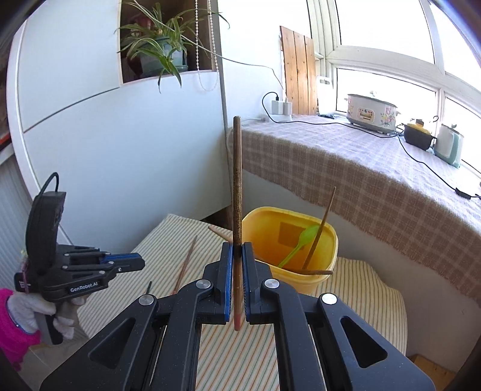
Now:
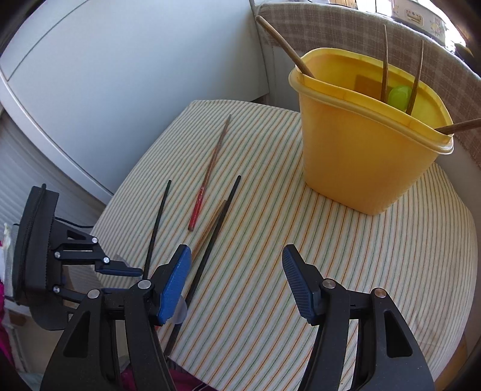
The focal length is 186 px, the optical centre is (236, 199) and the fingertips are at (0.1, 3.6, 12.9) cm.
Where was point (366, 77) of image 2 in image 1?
[288, 223]
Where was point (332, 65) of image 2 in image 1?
[264, 218]
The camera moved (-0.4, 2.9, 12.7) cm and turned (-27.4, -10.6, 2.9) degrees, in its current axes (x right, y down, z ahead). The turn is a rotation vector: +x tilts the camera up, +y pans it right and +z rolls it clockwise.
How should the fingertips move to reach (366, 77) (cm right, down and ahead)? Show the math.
Match in image 1: (288, 223)
Lens distortion: too large to triangulate
Estimated depth ≈ 12.7 cm
Right of the camera ≈ 13.7 cm
Down from the camera ≈ -12.9 cm
Offset = (right, down, depth) - fingertips = (13.7, -12.9, 12.7) - (0.1, 3.6, 12.9) = (13.6, -16.5, -0.2) cm
Would the fingertips close on that exact spot? no
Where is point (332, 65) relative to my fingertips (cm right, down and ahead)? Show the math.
Match in image 1: (264, 218)
Lens distortion: too large to triangulate
Estimated depth ≈ 13.4 cm
Right of the camera ≈ 9.9 cm
Down from the camera ≈ -13.8 cm
Offset = (right, down, depth) - fingertips = (9.9, -13.8, 13.4) - (0.1, 3.6, 12.9) = (9.8, -17.4, 0.5) cm
Would the fingertips close on that exact spot? no
